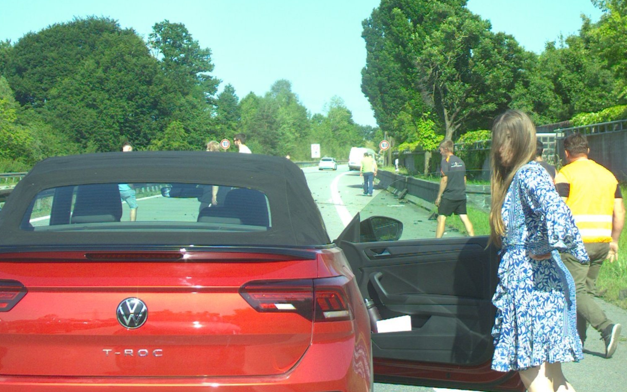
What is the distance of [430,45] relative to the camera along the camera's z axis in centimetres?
6173

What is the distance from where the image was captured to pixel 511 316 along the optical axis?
6.31 m

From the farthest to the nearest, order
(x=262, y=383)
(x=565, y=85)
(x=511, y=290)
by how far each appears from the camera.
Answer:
(x=565, y=85) > (x=511, y=290) > (x=262, y=383)

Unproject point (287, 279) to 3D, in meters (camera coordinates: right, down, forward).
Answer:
(-0.09, 0.30, 5.20)

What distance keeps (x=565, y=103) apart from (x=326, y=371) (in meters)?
46.4

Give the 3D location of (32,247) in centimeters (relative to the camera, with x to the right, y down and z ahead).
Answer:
(-106, 19, 539)

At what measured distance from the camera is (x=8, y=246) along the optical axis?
5.53 m

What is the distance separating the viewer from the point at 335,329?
5195 millimetres

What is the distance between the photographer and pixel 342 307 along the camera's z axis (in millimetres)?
5250

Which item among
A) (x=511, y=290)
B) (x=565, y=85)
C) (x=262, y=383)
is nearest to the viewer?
(x=262, y=383)

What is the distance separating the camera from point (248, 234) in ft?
17.7

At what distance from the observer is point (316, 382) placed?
5.08 metres

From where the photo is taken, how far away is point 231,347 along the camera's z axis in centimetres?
510

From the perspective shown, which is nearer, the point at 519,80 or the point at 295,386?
the point at 295,386

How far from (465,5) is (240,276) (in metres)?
58.2

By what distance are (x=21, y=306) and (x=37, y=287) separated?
0.28 feet

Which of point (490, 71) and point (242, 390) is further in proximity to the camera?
point (490, 71)

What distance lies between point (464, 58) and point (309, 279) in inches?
1888

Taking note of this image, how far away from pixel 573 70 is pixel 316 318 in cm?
4586

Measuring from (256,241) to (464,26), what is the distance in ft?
153

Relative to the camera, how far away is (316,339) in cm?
514

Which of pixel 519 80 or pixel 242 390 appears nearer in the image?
pixel 242 390

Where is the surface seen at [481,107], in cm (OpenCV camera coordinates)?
(615, -320, 5243)
